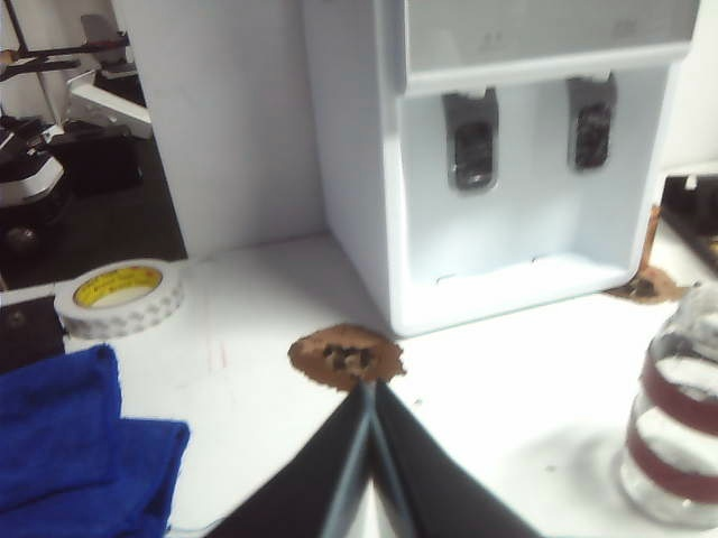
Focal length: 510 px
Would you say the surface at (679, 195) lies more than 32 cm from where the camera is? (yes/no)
yes
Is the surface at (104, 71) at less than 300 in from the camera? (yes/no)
yes
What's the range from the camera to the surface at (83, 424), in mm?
357 mm
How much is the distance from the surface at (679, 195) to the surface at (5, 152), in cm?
273.9 cm
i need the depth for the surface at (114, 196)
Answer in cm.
291.5 cm
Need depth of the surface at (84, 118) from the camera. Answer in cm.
394.5 cm
